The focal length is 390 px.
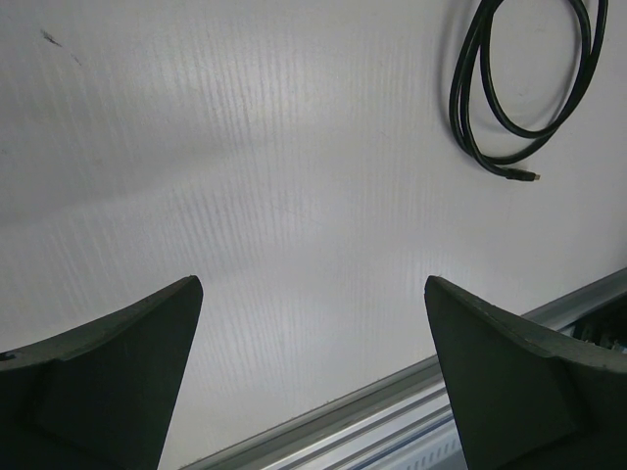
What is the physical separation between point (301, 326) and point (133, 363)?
7.08 inches

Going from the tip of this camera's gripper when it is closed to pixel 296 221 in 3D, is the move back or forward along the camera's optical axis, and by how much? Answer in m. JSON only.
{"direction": "forward", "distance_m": 0.086}

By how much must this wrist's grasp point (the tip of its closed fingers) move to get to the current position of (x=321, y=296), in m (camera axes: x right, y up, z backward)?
(0.006, -0.021, -0.118)

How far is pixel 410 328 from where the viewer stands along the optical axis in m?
0.326

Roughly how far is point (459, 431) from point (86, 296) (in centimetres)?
18.3

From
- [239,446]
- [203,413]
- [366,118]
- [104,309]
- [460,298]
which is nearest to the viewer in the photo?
[460,298]

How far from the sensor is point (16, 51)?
149 mm

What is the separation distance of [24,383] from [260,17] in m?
0.180

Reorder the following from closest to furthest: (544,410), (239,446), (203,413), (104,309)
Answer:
(544,410), (104,309), (203,413), (239,446)

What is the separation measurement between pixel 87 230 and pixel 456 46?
0.237 m

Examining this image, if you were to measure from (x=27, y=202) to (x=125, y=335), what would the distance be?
0.395ft

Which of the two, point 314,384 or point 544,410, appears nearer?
point 544,410

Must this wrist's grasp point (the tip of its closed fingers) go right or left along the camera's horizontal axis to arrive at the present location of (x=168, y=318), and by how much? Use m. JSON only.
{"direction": "left", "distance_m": 0.044}

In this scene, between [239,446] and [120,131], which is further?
[239,446]

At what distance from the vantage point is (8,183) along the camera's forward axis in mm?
164

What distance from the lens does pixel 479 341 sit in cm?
10.0

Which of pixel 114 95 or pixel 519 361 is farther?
pixel 114 95

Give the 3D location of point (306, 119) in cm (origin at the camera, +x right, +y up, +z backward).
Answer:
(-0.6, 6.7, -21.3)

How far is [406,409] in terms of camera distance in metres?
0.369

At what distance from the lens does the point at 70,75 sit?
16.0 cm

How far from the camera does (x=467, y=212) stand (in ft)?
0.992

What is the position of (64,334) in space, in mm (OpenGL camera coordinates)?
(-60, -22, -91)

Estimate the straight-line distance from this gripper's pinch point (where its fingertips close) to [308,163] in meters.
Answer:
0.097

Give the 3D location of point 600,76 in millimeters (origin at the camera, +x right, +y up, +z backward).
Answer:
(233, 135, -311)

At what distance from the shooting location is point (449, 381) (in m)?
0.124

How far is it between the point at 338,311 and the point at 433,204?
105 millimetres

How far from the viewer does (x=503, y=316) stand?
100mm
